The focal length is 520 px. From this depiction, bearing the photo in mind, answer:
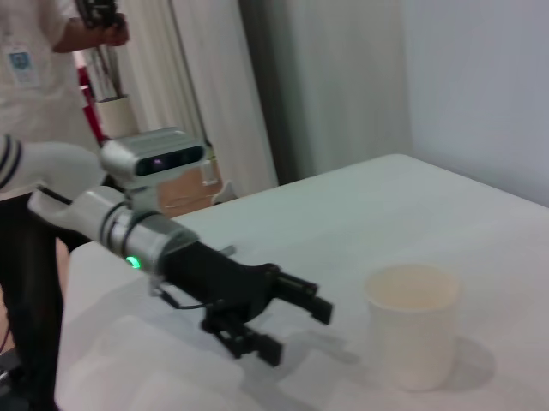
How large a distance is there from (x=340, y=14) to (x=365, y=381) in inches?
38.82

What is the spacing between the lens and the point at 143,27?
3.227 meters

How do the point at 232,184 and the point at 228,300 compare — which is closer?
the point at 228,300

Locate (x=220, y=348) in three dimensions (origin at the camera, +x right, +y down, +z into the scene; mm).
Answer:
(-61, 144, 527)

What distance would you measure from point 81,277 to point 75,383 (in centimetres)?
23.9

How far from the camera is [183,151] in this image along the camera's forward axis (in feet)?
1.613

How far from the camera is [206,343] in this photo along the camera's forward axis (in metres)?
0.539

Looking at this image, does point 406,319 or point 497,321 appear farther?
point 497,321

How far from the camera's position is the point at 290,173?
1.928 meters

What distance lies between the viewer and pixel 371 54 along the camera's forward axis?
113.4 centimetres

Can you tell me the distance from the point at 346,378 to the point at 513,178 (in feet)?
1.579

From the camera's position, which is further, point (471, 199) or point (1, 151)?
point (471, 199)

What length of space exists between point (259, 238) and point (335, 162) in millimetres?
782

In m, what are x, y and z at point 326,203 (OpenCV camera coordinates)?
(0.075, -0.006, 0.839)

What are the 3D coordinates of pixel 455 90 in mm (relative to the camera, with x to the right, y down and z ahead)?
(287, -191, 856)

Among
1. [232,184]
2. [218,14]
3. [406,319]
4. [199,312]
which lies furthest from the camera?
[232,184]

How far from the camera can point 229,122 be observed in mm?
2225

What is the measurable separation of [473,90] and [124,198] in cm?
57.5

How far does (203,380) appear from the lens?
486mm

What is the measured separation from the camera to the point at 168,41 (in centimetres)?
329.4

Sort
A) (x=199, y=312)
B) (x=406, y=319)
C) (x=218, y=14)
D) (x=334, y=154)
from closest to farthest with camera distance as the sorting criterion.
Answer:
1. (x=406, y=319)
2. (x=199, y=312)
3. (x=334, y=154)
4. (x=218, y=14)

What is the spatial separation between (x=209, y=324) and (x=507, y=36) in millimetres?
574

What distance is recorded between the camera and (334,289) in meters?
0.594
